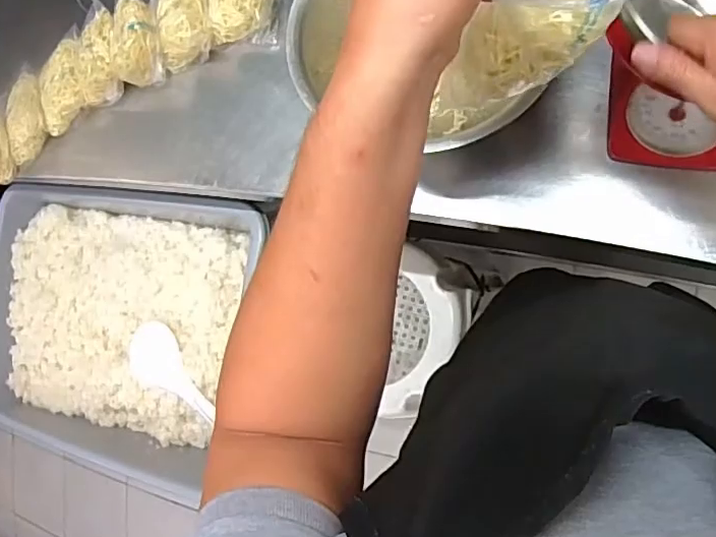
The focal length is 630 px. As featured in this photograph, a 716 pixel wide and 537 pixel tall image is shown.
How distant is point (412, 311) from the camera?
3.513 feet

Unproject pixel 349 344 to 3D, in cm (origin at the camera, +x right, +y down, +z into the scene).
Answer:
(-0.5, 4.3, 35.4)

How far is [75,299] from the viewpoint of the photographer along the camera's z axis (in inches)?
41.30

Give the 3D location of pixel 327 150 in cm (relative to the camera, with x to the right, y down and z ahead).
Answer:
(-1.7, -6.0, 31.7)

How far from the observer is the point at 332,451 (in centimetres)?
36.1

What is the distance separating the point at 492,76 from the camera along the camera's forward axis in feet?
1.34

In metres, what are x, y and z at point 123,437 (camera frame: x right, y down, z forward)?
(-0.422, 0.272, 1.012)

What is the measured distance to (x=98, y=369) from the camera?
1.01 metres

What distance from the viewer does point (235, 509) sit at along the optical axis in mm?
295

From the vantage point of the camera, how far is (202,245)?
3.270ft

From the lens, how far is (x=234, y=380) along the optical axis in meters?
0.37

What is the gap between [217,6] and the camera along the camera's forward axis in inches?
29.18

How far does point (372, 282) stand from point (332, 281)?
0.03 m
